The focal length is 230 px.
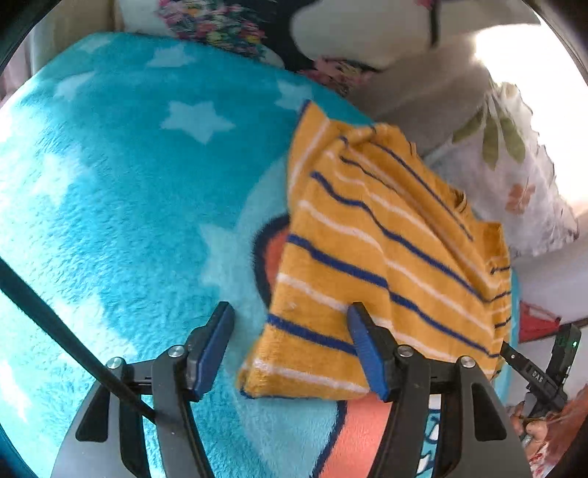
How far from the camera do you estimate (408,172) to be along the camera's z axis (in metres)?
0.163

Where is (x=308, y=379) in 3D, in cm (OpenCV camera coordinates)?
(0.9, 6.8, 10.1)

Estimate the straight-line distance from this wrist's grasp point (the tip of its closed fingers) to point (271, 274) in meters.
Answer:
0.022

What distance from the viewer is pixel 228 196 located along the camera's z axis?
135 mm

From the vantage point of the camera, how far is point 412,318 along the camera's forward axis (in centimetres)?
13.3

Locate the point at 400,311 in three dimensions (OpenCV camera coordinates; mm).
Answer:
(71, 42, 131)

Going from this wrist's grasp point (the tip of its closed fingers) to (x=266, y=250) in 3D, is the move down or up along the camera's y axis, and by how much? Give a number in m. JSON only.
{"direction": "up", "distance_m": 0.032}

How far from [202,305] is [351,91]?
0.273 meters

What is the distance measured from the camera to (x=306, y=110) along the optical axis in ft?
0.495

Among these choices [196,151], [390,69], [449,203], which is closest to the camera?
[196,151]

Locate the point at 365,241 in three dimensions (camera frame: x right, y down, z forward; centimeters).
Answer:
(4.4, -0.3, 12.8)

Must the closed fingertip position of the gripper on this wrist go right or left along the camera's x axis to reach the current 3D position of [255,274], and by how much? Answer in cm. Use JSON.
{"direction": "left", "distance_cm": 2.0}

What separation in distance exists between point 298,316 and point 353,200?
0.254 ft

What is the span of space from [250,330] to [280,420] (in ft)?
0.207

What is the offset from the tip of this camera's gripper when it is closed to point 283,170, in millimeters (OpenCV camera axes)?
(-5, -90, 27)

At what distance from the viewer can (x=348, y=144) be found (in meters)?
0.153

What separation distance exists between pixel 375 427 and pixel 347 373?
0.288 ft

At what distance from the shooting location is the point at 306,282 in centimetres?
11.2

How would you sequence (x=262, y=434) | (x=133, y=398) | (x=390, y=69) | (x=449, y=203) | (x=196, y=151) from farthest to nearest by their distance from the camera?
(x=449, y=203) > (x=390, y=69) > (x=196, y=151) > (x=262, y=434) > (x=133, y=398)

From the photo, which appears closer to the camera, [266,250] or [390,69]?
[266,250]

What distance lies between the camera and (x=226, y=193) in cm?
13.5

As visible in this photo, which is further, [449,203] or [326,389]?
[449,203]

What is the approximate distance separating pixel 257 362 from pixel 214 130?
0.153m

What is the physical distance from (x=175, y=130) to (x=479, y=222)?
431mm

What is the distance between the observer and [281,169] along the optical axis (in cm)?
15.7

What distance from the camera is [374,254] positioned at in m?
0.128

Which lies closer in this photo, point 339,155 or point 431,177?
point 339,155
